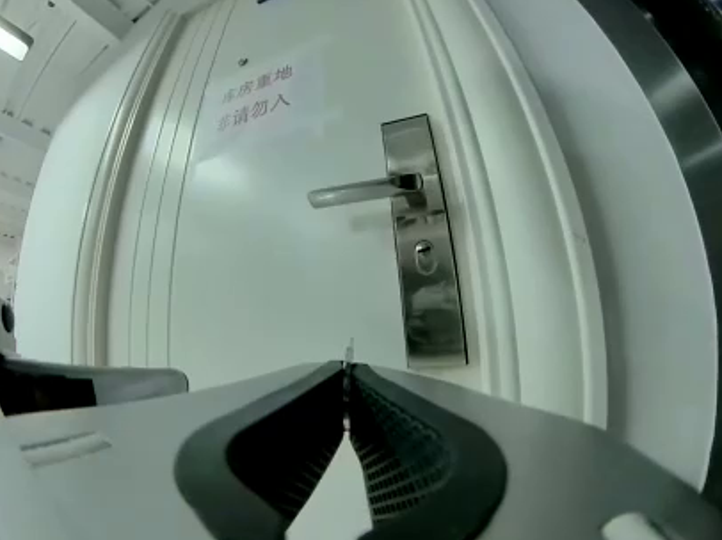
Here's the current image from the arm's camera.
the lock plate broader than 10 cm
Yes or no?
no
